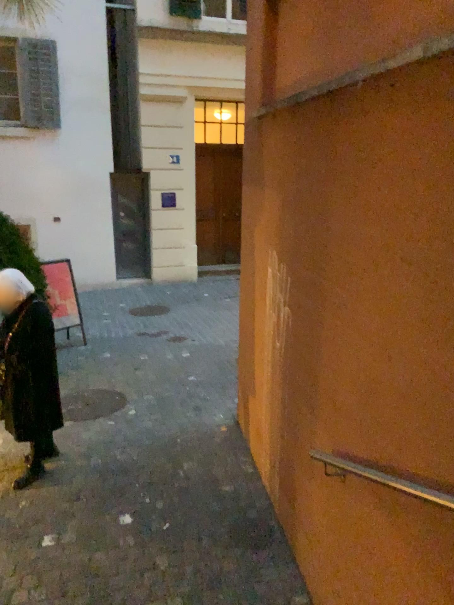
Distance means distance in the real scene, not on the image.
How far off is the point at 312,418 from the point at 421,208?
1308 mm

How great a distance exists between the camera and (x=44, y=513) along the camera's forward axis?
127 inches

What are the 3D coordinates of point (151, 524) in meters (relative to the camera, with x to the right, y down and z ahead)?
(-0.46, 1.42, 3.12)

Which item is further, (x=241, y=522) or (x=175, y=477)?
(x=175, y=477)

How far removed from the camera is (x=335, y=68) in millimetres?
2266

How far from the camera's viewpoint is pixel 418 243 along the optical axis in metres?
1.52

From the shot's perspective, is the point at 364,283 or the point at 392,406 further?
the point at 364,283

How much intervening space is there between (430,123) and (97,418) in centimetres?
379

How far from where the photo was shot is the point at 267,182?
3184 millimetres

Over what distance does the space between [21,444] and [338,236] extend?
306cm

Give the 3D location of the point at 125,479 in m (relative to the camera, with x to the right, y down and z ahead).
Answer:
(-0.71, 1.30, 3.57)

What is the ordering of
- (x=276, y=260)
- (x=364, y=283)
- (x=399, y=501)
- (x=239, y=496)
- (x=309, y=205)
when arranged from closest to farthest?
(x=399, y=501) < (x=364, y=283) < (x=309, y=205) < (x=276, y=260) < (x=239, y=496)

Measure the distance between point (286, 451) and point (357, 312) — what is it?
1329 mm

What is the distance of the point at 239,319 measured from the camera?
13.2 ft

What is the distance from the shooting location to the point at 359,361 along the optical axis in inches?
76.3

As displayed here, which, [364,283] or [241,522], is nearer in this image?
[364,283]

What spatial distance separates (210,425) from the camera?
171 inches

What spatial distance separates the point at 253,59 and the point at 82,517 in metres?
3.29

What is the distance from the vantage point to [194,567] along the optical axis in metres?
2.80

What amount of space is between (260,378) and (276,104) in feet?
5.83

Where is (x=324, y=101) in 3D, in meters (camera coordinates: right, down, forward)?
(0.43, -0.84, 2.19)

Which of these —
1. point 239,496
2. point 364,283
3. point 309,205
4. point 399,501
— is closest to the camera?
point 399,501

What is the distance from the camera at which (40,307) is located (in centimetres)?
351
